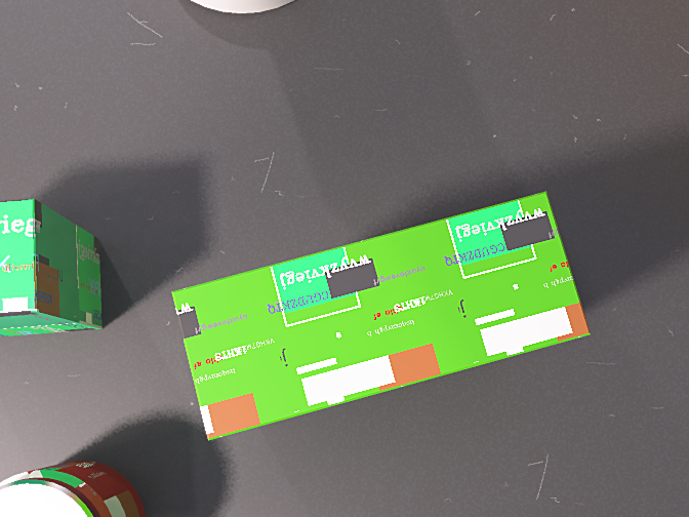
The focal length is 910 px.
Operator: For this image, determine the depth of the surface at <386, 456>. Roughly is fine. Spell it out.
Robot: Fifty-five centimetres.
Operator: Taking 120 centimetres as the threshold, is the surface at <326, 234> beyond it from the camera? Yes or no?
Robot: No.
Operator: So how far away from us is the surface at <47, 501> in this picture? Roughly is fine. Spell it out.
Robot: Forty-six centimetres.
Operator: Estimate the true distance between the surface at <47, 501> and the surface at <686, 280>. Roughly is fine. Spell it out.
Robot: Thirty-nine centimetres.
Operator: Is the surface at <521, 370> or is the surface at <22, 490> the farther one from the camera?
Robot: The surface at <521, 370>.
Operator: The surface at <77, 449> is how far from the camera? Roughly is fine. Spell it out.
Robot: Fifty-five centimetres.
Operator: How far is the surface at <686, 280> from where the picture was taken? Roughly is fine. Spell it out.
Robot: Fifty-seven centimetres.
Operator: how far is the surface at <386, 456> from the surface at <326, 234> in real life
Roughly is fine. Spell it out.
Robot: Fourteen centimetres.
